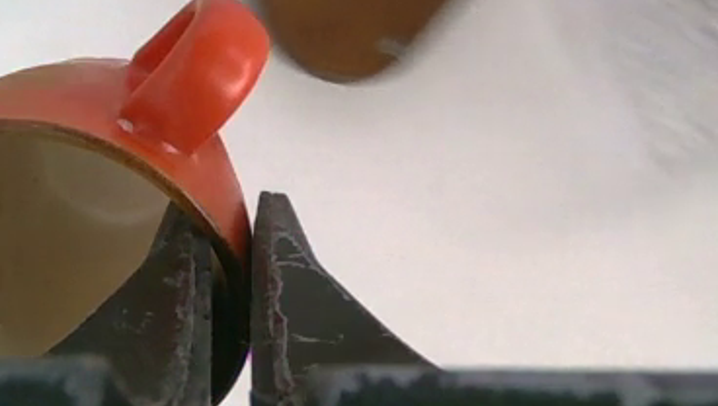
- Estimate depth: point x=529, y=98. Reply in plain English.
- Along the camera's viewing axis, point x=529, y=98 is 49.9 cm out.
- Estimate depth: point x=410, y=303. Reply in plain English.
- Along the camera's viewing axis, point x=410, y=303 is 44.3 cm out.
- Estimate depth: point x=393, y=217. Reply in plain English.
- Along the camera's viewing axis, point x=393, y=217 is 44.9 cm out.
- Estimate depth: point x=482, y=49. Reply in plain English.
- Along the camera's viewing axis, point x=482, y=49 is 49.3 cm out.
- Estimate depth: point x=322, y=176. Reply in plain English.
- Along the camera's viewing axis, point x=322, y=176 is 43.7 cm out.
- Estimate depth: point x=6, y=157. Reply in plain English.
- Along the camera's viewing axis, point x=6, y=157 is 14.7 cm out.
